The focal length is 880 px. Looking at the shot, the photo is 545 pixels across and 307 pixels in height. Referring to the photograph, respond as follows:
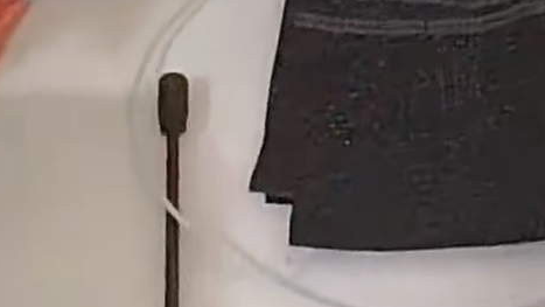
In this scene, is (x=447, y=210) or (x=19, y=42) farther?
(x=19, y=42)

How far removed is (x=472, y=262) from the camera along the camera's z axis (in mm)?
557

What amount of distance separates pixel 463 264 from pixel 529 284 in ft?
0.136

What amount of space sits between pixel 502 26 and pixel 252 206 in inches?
9.46

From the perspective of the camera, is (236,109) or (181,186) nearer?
(181,186)

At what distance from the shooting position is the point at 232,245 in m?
0.584

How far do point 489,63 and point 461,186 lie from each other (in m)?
0.111

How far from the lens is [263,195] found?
0.608 meters

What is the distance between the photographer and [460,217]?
583 mm

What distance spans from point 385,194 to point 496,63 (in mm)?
143

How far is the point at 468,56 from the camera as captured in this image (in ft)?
2.174

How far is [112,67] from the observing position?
2.363ft

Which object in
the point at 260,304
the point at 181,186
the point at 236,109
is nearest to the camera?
the point at 260,304

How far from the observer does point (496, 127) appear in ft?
2.055

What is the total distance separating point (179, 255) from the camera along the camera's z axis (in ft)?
1.901

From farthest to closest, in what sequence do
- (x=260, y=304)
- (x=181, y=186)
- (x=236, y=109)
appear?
(x=236, y=109) > (x=181, y=186) > (x=260, y=304)

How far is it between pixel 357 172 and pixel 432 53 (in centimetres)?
12.3

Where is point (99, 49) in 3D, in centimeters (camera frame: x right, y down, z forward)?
(-14.5, -8.7, 72.5)

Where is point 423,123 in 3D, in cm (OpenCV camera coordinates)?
(10.7, -2.2, 63.1)

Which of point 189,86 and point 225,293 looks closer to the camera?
point 225,293

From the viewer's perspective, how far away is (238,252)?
1.907ft

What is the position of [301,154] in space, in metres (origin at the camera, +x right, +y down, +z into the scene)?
(0.020, 0.001, 0.619)

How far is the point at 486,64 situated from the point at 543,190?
0.372ft
